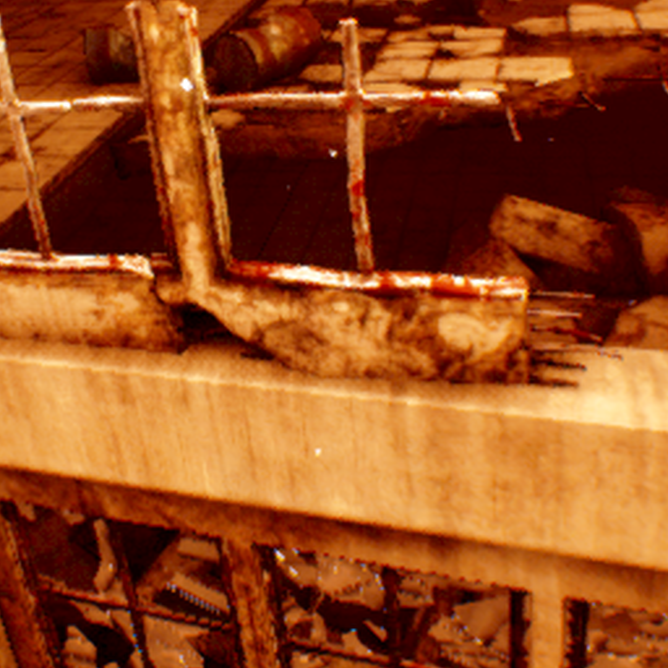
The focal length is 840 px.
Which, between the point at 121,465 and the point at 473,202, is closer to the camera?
the point at 121,465

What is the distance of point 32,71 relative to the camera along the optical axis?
7688 millimetres

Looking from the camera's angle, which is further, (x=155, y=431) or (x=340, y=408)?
(x=155, y=431)

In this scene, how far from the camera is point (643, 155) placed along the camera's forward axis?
11947 mm

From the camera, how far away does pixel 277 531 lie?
4.18 m

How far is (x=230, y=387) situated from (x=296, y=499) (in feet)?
2.02

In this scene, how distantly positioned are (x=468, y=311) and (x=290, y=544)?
159 cm

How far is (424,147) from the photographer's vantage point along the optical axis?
1272 centimetres

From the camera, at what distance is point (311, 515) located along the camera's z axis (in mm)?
4063

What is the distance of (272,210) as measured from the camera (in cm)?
1138

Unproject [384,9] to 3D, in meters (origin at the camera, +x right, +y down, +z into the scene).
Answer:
(0.57, -3.64, 8.96)

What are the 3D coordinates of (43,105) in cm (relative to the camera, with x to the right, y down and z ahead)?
(-119, -92, 316)

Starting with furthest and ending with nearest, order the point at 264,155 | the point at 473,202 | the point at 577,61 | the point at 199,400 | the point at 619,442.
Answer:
the point at 473,202, the point at 577,61, the point at 264,155, the point at 199,400, the point at 619,442

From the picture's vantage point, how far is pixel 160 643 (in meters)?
6.22

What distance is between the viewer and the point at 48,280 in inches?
142

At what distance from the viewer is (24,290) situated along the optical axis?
3.66m

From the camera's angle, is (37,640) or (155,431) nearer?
(155,431)

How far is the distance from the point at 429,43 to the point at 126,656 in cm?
556

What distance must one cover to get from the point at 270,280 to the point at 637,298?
15.7 feet

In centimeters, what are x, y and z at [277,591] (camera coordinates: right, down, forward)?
(-32, 124, 456)

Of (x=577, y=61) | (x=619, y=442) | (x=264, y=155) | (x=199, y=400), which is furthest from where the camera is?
(x=577, y=61)

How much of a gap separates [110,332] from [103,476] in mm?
756

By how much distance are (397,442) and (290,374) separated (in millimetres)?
490
